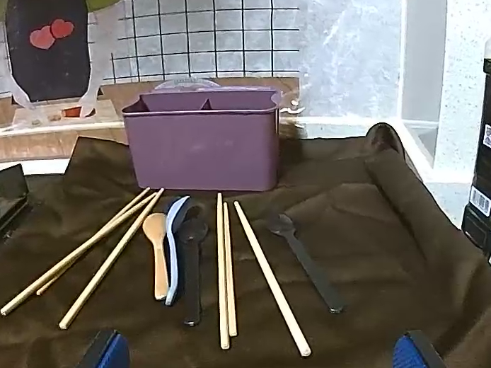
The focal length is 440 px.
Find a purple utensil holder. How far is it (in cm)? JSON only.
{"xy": [190, 138], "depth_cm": 50.0}
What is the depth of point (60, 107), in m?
0.652
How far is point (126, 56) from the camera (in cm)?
60.6
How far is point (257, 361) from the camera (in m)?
0.292
